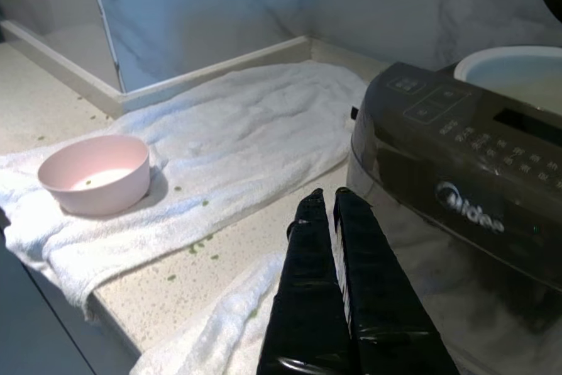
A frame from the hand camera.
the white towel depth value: 23.5 inches
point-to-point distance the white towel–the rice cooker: 18.1 inches
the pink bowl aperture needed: 4.7 inches
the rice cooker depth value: 7.5 inches
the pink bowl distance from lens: 19.6 inches
